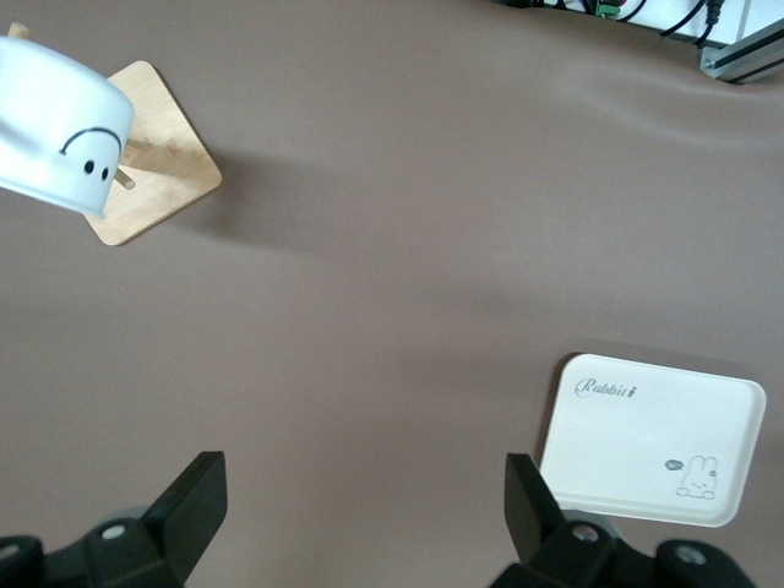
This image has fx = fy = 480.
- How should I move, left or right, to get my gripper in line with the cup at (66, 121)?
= left
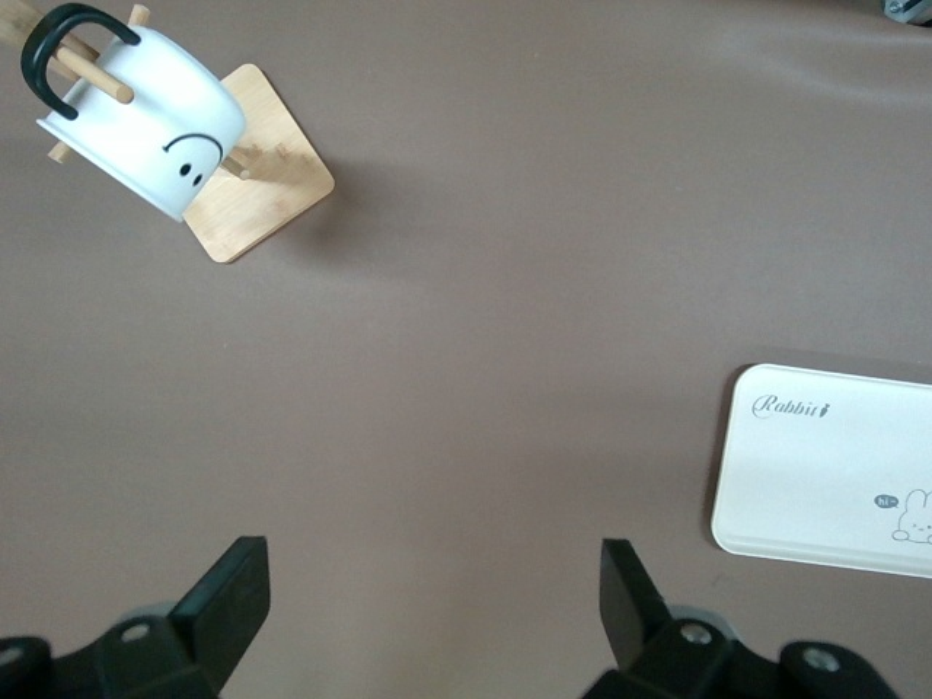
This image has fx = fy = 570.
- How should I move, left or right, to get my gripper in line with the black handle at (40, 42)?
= left
